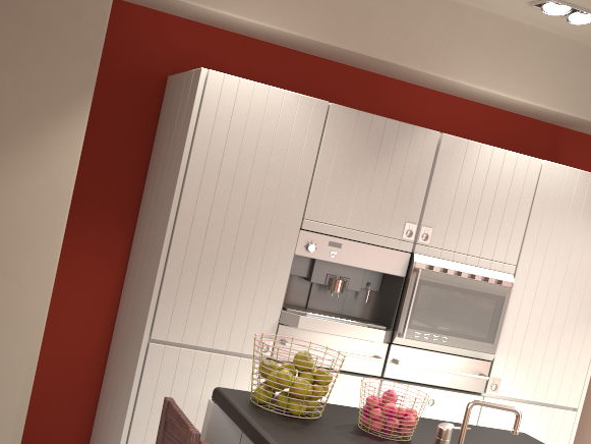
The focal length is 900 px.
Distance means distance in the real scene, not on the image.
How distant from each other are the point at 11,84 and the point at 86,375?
5.36 ft

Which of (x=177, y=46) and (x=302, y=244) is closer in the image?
(x=302, y=244)

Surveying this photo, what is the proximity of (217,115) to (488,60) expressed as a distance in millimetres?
1674

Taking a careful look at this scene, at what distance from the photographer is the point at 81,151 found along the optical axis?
472cm

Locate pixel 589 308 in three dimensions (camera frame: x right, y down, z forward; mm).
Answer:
(1619, 477, 5054)

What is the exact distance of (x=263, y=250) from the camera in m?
4.35

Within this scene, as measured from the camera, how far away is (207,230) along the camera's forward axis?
4.24 meters

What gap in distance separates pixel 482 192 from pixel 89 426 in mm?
2461

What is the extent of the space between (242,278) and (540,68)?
2.12m

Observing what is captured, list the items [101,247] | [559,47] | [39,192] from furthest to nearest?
[559,47] → [101,247] → [39,192]

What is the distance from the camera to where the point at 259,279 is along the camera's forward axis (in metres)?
4.36

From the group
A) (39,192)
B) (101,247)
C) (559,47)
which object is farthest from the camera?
(559,47)

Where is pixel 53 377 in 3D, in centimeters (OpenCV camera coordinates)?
(-131, 84, 478)

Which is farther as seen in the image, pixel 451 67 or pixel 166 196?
pixel 451 67

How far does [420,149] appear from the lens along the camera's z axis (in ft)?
15.1

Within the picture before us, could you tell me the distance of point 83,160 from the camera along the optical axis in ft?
15.5

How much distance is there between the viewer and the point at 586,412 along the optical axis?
5.73 metres

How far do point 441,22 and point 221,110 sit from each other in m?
1.42

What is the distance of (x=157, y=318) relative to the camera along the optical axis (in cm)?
420

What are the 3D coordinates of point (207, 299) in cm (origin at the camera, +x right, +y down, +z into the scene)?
(-42, 37, 428)

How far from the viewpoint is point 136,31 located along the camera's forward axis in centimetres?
476

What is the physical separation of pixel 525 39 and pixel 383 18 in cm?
86
